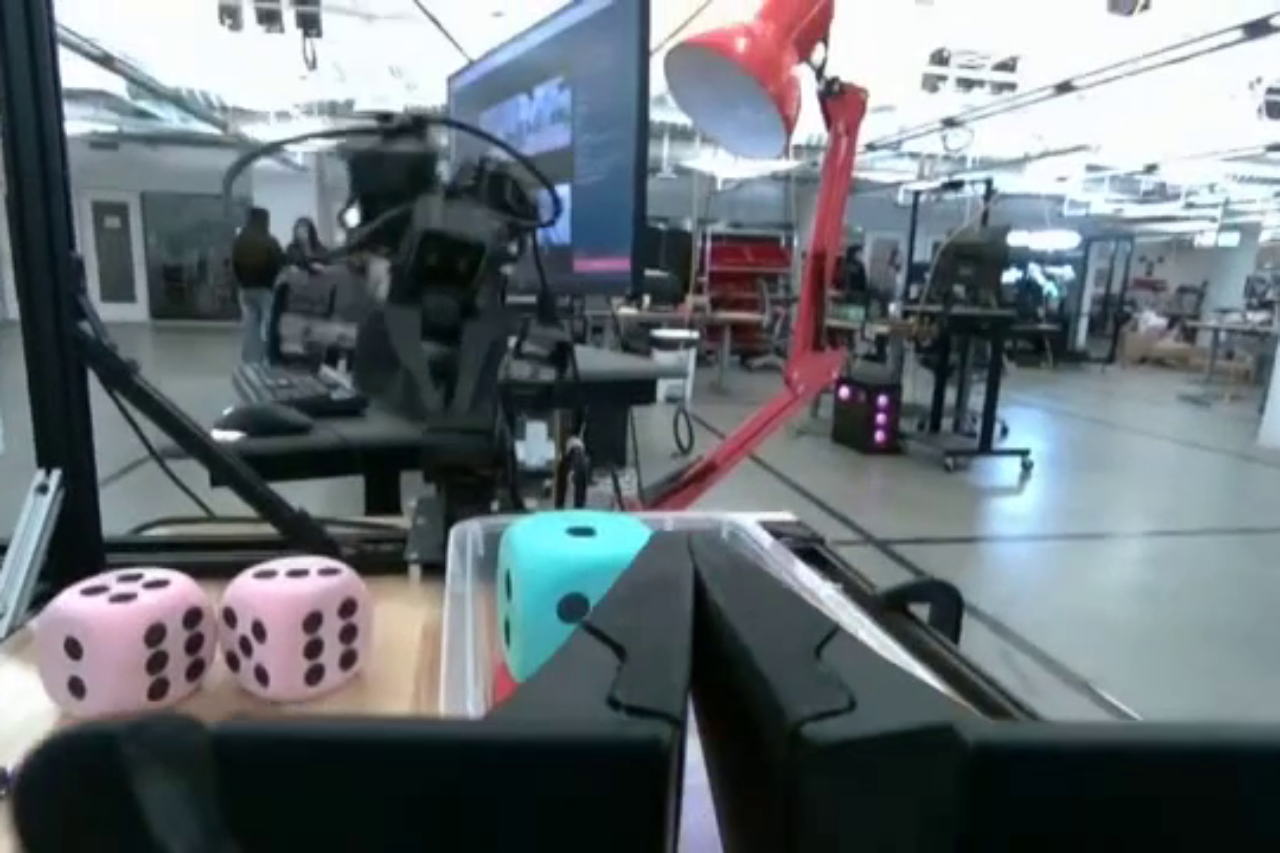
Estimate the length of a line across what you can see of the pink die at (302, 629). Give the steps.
Actual size ≈ 9.9 cm
Edges: (221, 629), (370, 629)
Size in the image = 370 − 221 = 149 px
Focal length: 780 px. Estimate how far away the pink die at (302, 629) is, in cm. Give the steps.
Depth = focal length × actual size ÷ size in the image = 780 × 9.9 ÷ 149 = 51.8 cm
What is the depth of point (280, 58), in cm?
533.3
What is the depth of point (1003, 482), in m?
4.288
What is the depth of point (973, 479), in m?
4.326
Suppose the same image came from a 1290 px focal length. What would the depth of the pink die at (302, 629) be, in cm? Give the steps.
Depth = focal length × actual size ÷ size in the image = 1290 × 9.9 ÷ 149 = 85.7 cm
